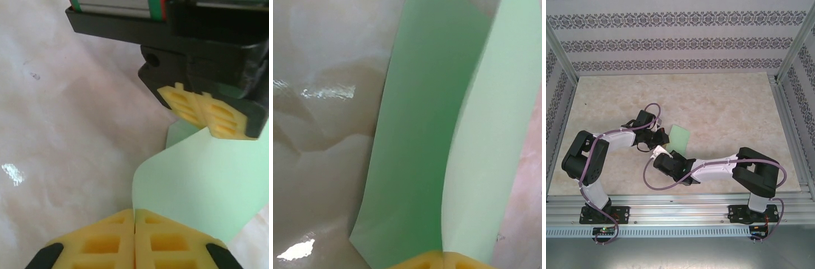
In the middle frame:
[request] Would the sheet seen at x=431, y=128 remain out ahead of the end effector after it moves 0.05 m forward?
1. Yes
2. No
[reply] 2.
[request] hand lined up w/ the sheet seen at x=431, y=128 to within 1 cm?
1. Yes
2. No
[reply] 2.
